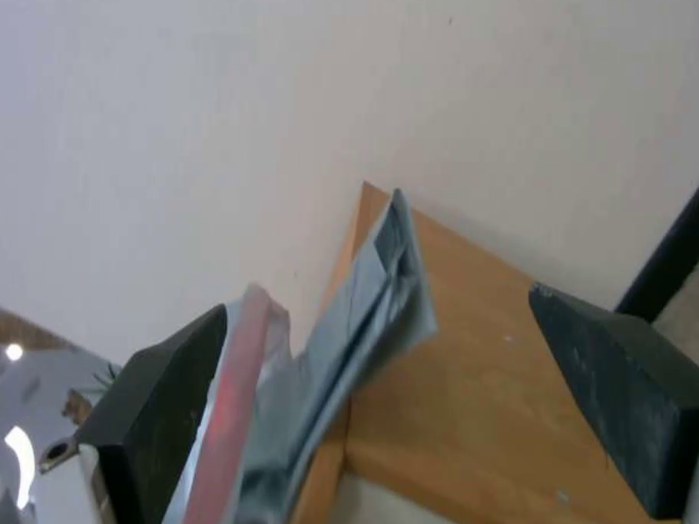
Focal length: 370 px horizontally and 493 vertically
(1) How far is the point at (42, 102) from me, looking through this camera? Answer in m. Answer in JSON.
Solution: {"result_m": 0.492}
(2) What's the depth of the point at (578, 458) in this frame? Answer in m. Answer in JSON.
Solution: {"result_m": 0.282}
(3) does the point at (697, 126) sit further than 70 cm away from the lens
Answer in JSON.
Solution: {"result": false}
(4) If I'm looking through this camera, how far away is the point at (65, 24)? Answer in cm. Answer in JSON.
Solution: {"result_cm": 46.0}
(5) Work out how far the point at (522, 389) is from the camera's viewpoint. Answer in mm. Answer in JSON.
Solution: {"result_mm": 314}
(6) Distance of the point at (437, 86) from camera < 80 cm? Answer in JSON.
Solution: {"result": true}
